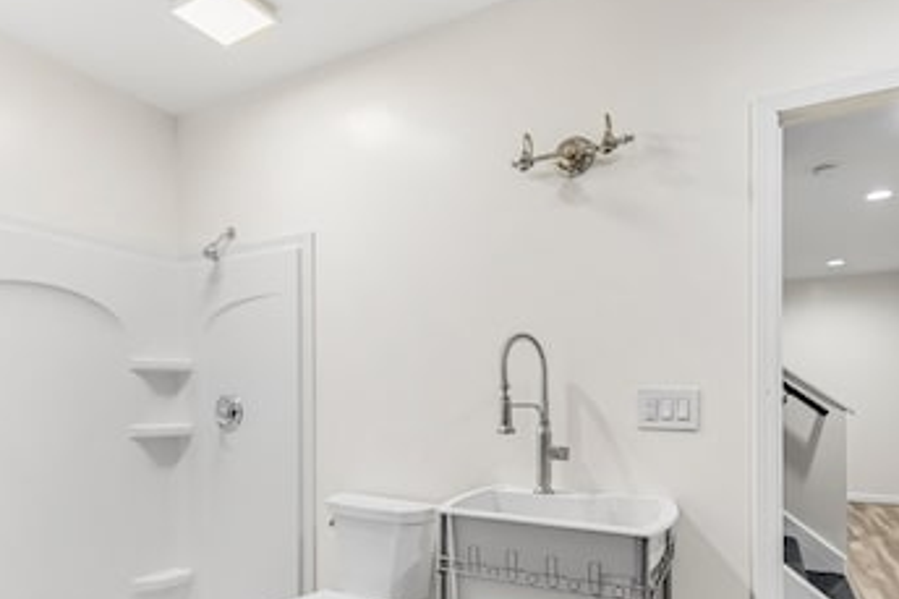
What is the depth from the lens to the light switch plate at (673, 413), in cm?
185.4
